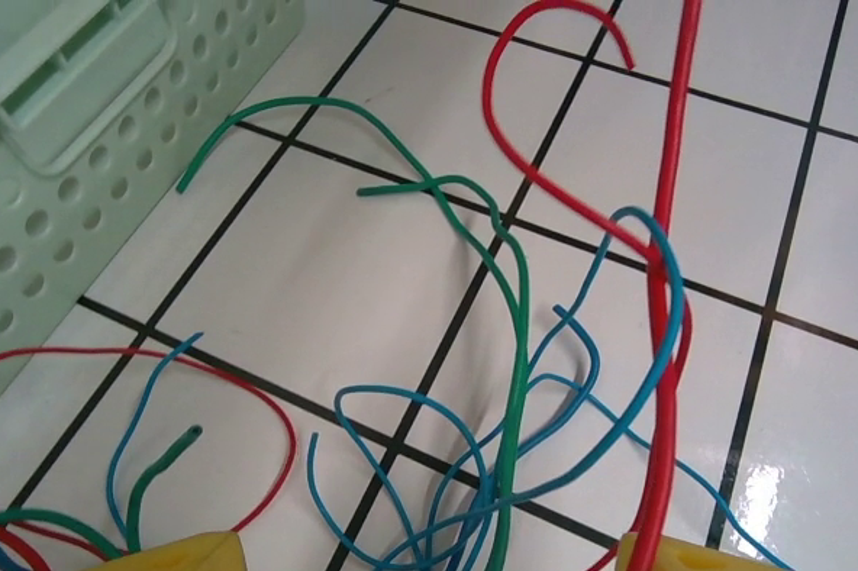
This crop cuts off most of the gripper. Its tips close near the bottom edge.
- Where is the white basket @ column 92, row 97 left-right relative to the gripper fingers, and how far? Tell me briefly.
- About 4.0 in left, I think.
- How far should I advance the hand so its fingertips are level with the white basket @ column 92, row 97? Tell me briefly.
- 4.7 in forward.
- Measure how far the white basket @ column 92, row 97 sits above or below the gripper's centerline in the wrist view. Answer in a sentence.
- It's 2.5 in up.
